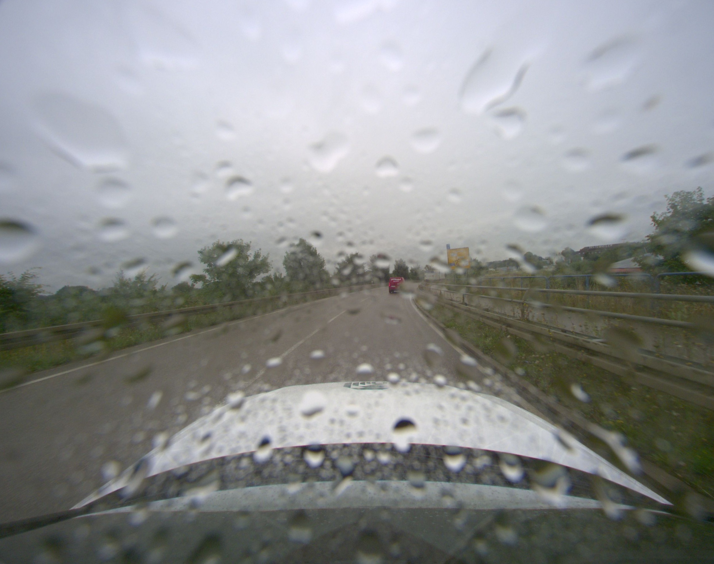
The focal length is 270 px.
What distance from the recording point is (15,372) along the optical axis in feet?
15.4

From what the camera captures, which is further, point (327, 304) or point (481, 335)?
point (327, 304)

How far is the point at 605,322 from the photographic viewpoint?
4344 millimetres

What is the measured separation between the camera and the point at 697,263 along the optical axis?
11.0m

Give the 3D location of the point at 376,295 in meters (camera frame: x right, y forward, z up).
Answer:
(1.55, 27.41, -1.52)

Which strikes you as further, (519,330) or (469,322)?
(469,322)

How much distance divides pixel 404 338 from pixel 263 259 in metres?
15.7

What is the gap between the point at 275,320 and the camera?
35.8 feet

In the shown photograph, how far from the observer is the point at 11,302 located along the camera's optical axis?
28.0 ft

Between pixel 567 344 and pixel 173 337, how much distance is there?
9443 millimetres

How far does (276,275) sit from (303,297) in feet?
35.3

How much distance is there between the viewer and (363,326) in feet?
29.8

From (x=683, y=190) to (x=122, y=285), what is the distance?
25882mm

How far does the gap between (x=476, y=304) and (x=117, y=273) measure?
17.2 m

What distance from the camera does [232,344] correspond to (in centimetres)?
671

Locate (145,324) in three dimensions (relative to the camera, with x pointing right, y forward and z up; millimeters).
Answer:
(-5980, 7376, -1194)

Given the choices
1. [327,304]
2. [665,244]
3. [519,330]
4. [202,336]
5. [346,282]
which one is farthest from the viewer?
[346,282]

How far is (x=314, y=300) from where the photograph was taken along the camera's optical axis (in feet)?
70.8

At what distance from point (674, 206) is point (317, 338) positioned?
1616cm

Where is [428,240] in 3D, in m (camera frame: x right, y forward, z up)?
(12.16, 48.85, 7.29)

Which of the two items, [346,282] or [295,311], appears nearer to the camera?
[295,311]

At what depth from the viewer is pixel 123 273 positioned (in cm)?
1403

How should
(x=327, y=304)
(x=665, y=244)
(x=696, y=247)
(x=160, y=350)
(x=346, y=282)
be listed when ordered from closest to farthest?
(x=160, y=350), (x=696, y=247), (x=665, y=244), (x=327, y=304), (x=346, y=282)
